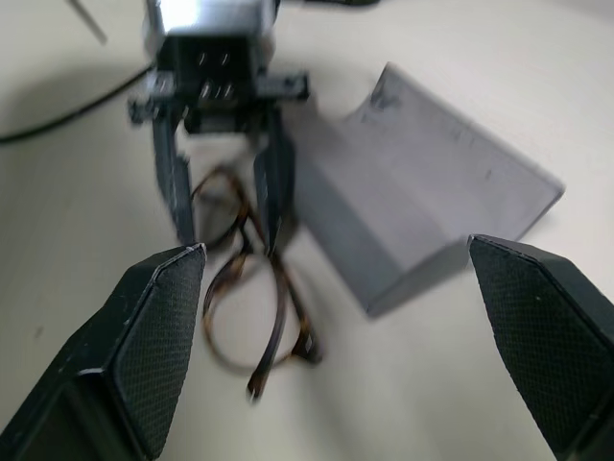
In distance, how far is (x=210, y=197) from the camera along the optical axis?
229 millimetres

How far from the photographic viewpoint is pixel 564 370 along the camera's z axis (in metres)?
0.07

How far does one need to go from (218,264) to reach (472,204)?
0.15 m

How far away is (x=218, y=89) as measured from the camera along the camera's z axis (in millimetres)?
177

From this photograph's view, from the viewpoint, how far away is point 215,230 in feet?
0.70

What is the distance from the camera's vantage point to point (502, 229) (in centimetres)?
20.4

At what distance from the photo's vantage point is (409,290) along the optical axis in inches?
6.96

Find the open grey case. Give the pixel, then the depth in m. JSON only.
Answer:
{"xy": [423, 206], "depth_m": 0.219}

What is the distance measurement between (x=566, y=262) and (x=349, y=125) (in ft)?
0.71

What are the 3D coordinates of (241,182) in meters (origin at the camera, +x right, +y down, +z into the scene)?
(-0.039, -0.027, 0.236)

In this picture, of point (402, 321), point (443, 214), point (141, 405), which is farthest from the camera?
point (443, 214)

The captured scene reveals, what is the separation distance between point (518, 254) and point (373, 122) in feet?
0.70

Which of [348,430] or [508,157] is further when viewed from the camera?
[508,157]

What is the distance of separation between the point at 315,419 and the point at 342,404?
1.2 cm

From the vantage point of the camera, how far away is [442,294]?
0.606ft

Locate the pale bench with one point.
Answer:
[498,58]

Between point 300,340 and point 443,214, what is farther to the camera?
point 443,214

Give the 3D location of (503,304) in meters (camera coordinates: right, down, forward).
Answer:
(0.045, 0.018, 0.085)

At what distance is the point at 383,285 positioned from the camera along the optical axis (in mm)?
162

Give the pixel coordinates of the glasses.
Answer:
(253, 306)
